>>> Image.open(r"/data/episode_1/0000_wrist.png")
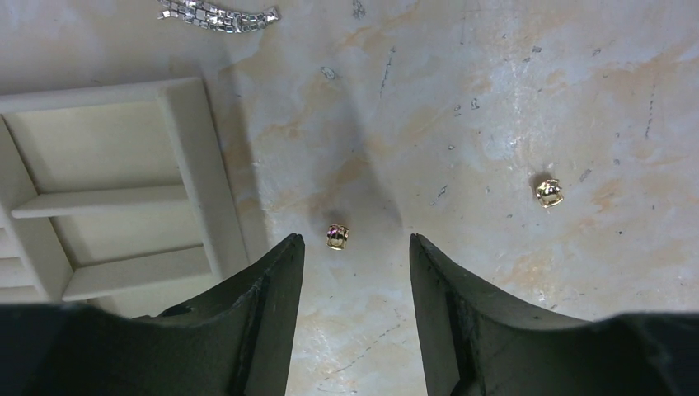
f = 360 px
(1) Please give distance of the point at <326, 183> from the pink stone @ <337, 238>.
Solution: roughly 27 mm
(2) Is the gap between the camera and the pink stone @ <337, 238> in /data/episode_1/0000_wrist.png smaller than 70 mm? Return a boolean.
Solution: false
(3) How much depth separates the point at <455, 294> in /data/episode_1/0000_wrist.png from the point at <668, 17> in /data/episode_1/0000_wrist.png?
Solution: roughly 41 mm
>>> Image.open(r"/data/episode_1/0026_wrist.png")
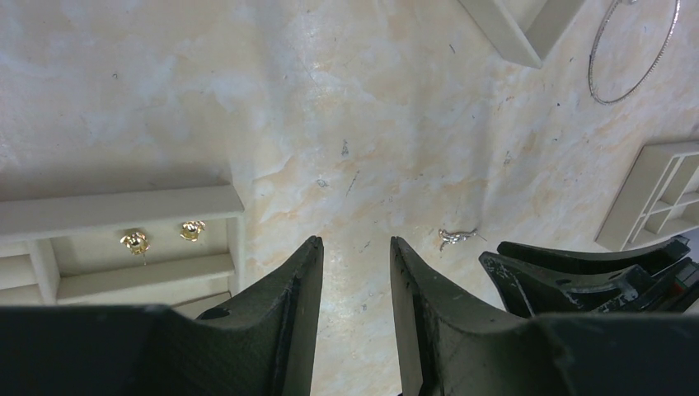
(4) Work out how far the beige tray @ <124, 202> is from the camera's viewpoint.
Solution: roughly 162 mm
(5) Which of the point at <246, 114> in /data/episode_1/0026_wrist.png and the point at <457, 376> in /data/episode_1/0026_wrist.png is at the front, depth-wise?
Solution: the point at <457, 376> in /data/episode_1/0026_wrist.png
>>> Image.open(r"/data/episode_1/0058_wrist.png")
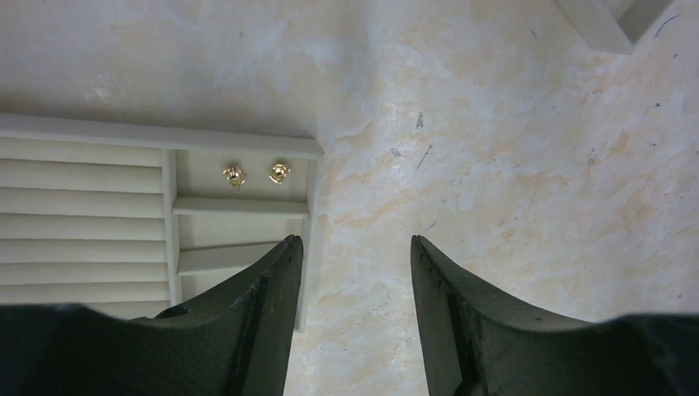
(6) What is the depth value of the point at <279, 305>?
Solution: roughly 104 mm
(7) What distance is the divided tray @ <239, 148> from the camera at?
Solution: roughly 189 mm
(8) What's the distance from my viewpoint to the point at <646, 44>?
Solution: roughly 249 mm
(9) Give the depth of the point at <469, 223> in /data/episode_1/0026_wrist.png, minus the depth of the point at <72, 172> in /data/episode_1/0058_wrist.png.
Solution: 118 mm
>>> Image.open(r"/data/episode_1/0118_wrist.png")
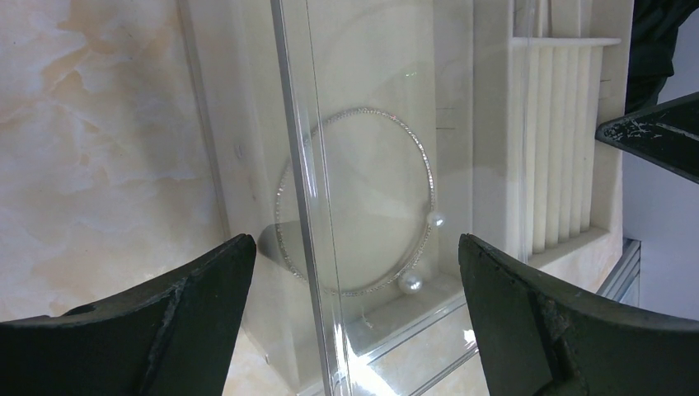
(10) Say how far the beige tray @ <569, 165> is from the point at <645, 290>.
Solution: roughly 678 mm
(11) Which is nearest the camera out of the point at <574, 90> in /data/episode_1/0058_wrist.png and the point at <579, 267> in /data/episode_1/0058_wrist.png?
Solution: the point at <574, 90> in /data/episode_1/0058_wrist.png
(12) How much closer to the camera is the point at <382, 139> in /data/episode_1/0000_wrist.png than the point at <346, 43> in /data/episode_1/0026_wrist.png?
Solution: 41 mm
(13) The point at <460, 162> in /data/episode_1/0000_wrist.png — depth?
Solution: roughly 149 mm
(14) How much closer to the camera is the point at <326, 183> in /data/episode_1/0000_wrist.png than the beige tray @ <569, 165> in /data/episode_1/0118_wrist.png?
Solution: 101 mm
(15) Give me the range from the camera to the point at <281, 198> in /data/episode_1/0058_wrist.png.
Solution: roughly 229 mm
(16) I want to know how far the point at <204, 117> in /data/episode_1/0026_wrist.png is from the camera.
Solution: roughly 171 mm
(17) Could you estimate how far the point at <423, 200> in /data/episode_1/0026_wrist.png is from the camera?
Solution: roughly 271 mm
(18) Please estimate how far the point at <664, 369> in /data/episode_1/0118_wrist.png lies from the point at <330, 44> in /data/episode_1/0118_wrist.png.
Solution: roughly 176 mm
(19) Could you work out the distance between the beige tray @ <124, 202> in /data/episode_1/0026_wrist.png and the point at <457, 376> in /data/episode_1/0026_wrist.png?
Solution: roughly 163 mm
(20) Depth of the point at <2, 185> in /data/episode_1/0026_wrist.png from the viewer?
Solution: roughly 147 mm
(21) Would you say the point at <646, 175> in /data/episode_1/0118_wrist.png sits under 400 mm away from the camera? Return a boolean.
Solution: false
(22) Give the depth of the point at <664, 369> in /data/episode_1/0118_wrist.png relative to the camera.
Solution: roughly 52 mm
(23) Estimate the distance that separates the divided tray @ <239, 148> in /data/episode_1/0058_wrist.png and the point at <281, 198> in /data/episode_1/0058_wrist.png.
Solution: roughly 50 mm
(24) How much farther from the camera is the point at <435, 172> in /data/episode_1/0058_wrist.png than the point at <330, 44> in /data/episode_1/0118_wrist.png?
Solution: 71 mm
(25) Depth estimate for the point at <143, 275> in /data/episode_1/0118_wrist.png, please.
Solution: roughly 179 mm
